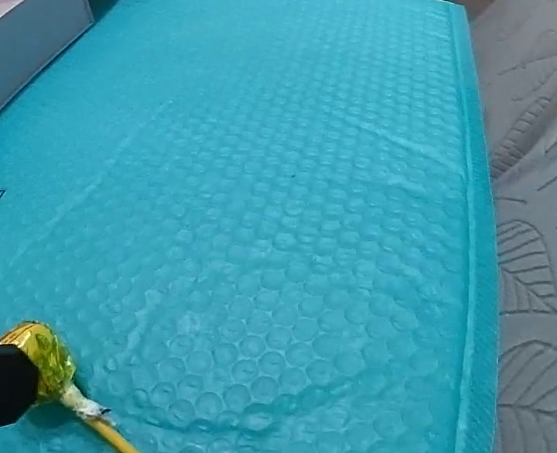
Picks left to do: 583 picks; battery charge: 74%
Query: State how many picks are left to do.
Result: 583 picks
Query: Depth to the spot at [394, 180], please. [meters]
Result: Its depth is about 0.191 m.
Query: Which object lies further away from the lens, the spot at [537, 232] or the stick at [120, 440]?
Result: The spot at [537, 232] is the more distant one.
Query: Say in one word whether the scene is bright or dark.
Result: Bright
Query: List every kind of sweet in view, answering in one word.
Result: Lollipop
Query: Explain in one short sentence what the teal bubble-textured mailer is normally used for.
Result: It is used to protect items while they are being posted.
